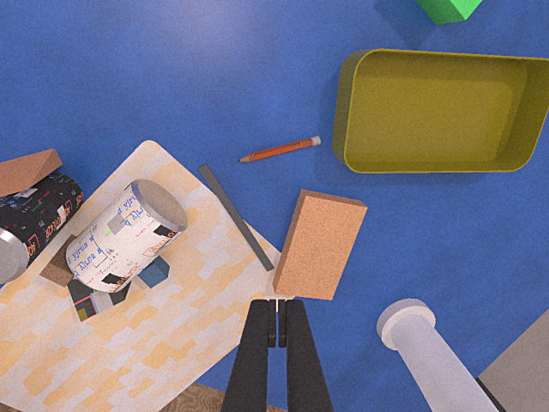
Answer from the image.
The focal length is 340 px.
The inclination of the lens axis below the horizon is 65°.
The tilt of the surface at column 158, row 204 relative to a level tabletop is 90°.
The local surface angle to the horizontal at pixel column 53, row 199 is 90°.
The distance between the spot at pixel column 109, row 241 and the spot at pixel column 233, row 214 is 14.2 cm.
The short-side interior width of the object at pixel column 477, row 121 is 12.4 cm.
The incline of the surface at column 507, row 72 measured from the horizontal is 0°.
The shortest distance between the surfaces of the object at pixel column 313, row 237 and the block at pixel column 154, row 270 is 13.9 cm.
